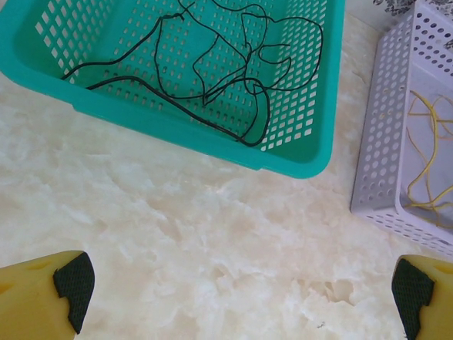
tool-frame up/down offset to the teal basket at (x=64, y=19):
2.6 inches up
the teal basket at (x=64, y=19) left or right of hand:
left
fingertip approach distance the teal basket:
7.9 inches
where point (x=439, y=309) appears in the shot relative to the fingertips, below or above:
below
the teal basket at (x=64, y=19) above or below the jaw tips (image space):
above
